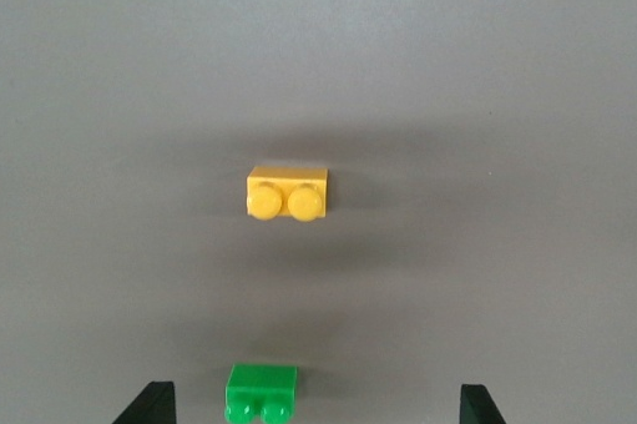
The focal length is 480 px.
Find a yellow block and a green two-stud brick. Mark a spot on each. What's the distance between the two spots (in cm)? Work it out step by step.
Yellow block: pixel (278, 191), depth: about 37.6 cm
Green two-stud brick: pixel (262, 390), depth: about 44.6 cm
Gap in the image plane: about 18.3 cm
Depth gap = 44.6 - 37.6 = 7.0 cm
Straight-line distance = sqrt(gap in the image plane^2 + depth gap^2) = sqrt(18.3^2 + 7.0^2) = 19.6 cm
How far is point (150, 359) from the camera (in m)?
0.47
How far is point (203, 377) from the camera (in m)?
0.48
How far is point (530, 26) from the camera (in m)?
0.38
